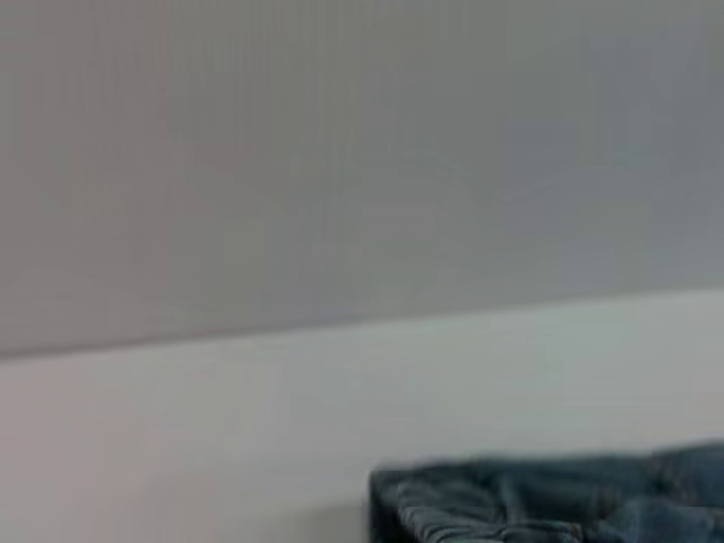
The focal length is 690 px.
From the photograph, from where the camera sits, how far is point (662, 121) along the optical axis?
364 millimetres

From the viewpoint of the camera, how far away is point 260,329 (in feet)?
1.201

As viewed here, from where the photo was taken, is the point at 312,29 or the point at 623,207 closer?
the point at 312,29

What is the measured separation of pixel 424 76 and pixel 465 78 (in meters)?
0.020

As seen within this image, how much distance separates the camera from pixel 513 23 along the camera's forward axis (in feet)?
1.018

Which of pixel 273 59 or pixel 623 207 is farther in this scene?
pixel 623 207

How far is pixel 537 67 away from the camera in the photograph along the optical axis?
1.073ft

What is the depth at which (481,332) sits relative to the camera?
1.217ft

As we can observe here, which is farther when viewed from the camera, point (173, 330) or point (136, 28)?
point (173, 330)

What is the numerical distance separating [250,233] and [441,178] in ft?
0.334

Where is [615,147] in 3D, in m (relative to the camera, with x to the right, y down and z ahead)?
(0.138, -0.067, 0.367)

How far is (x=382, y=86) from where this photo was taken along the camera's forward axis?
31.5 cm

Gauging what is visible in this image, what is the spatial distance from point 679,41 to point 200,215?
246mm

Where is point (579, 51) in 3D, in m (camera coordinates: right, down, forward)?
(0.106, -0.105, 0.327)

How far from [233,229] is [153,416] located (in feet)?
0.320

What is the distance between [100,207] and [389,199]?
0.140 m

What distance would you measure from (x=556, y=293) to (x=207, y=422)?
0.717 ft

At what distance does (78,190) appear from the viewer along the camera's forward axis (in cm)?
31.5

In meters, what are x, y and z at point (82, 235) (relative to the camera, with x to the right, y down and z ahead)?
(-0.129, -0.018, 0.329)

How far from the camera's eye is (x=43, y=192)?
0.312m

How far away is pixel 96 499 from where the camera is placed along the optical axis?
11.03 inches
